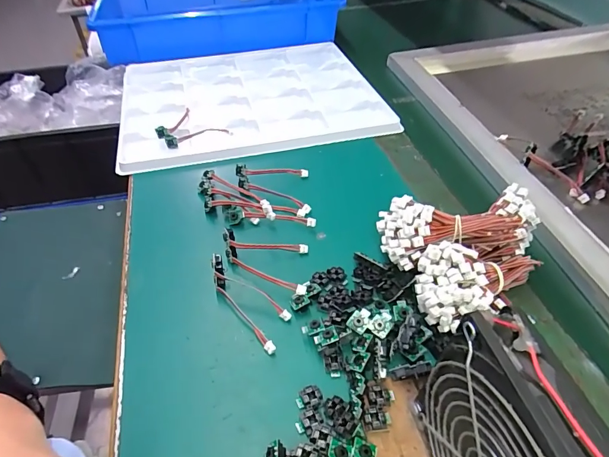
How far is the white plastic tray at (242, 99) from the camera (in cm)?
58.1
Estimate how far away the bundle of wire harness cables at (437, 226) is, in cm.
34.8
